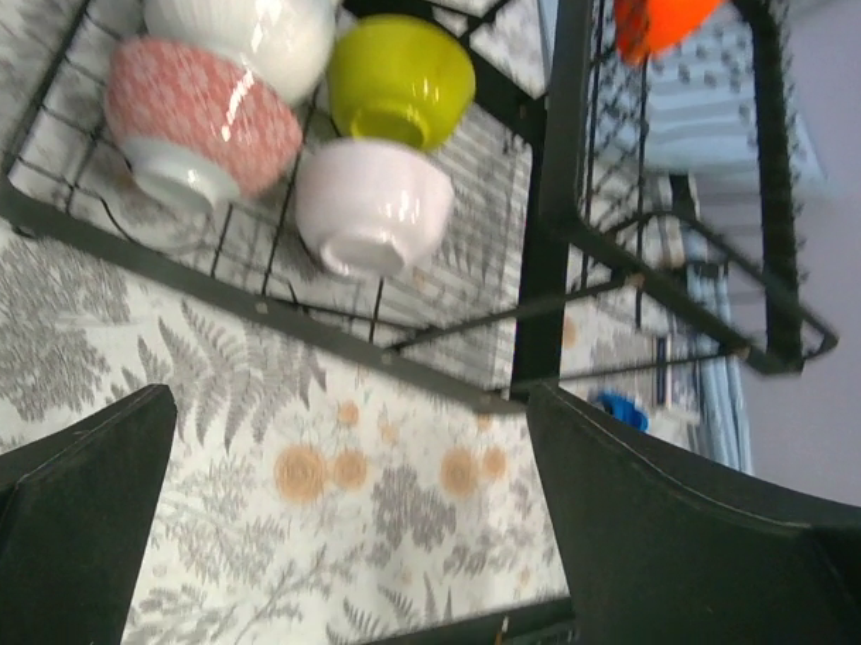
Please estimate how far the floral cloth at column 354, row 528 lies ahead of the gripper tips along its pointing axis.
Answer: 3.1 in
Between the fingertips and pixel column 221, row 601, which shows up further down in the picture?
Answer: pixel column 221, row 601
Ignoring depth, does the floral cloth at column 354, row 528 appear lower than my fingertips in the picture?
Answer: yes
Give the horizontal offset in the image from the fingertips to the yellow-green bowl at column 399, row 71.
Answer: right by 1.0 in
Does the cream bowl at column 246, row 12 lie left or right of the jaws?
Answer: left
